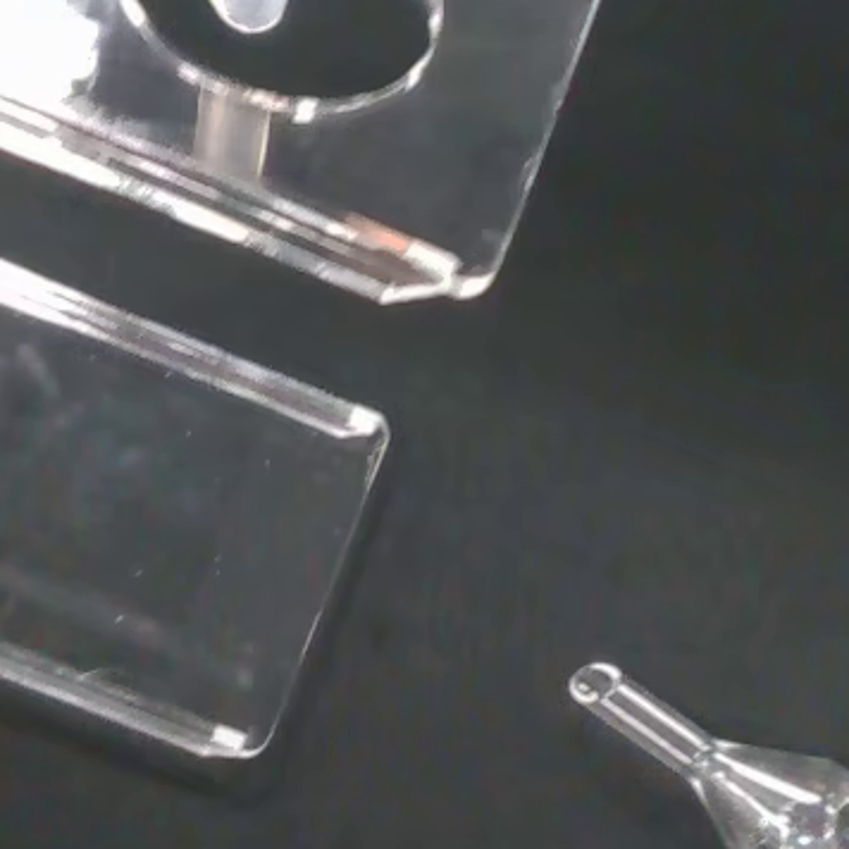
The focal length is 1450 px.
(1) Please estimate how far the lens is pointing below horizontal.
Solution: 59 degrees
